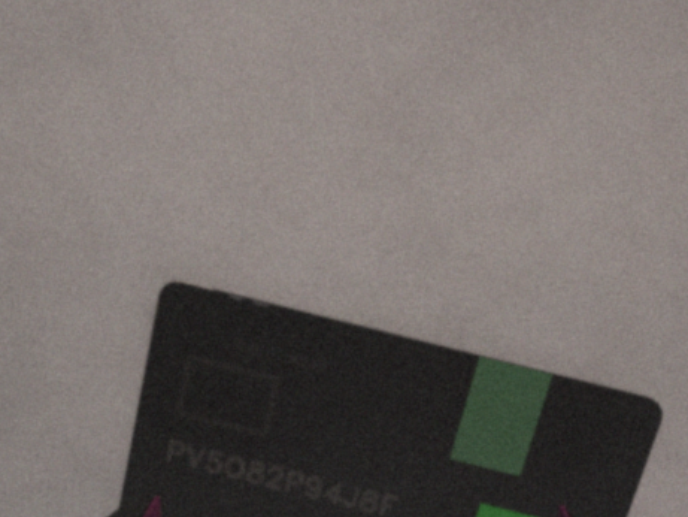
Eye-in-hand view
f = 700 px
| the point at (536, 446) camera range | 4.6 in |
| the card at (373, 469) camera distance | 4.7 in |
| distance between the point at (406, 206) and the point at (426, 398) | 1.3 in |
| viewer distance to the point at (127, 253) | 4.6 in |
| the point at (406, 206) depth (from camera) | 4.4 in |
